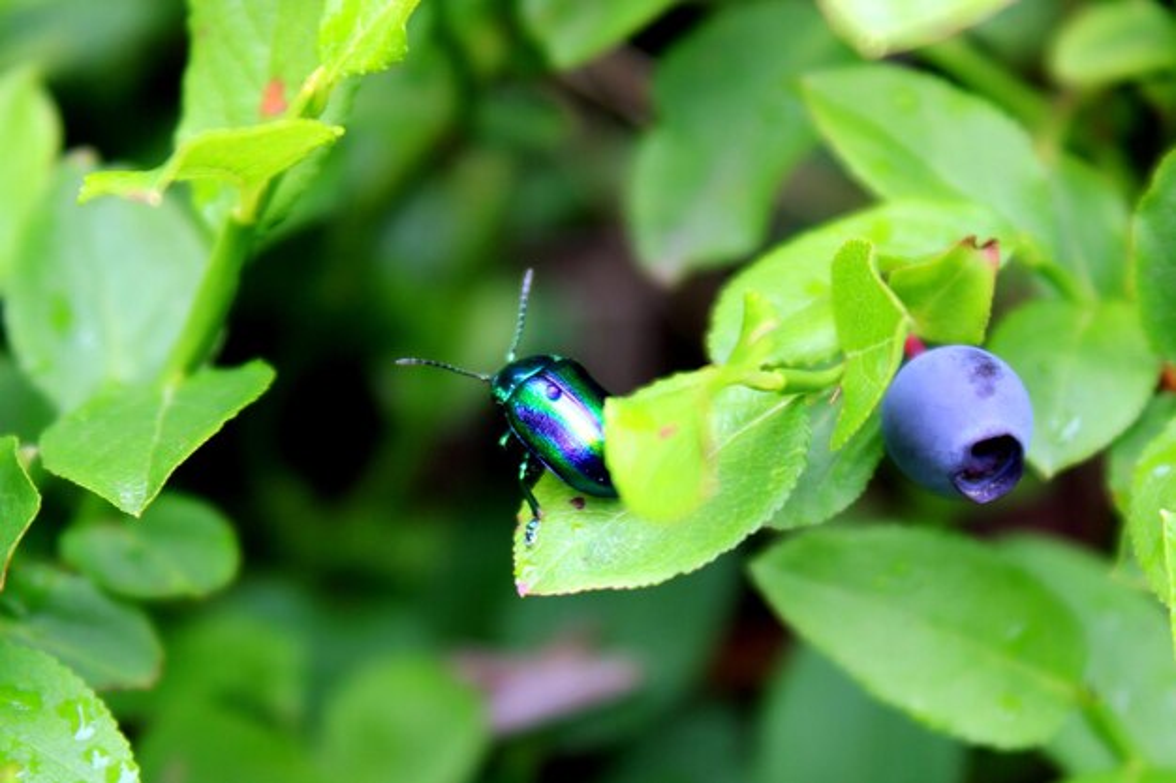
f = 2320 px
**If you measured straight from the leaf stem near x=211, y=299 to the green leaf near x=932, y=629 with a ruler, what would you get?**
Roughly 4.4 centimeters.

**The blueberry: less than 25 centimeters from camera?**
Yes.

**What's the camera's distance to the leaf stem near x=211, y=299?**
Roughly 12.5 centimeters from the viewpoint.

**distance camera the point at x=870, y=648**
I'd estimate 13.0 centimeters.

**Judging by depth only, is the point at x=797, y=0 nearer to the viewer than the point at x=784, y=462?**
No.

**How far away from the viewer does the beetle near x=547, y=417 sit?**
Its depth is about 12.1 centimeters.

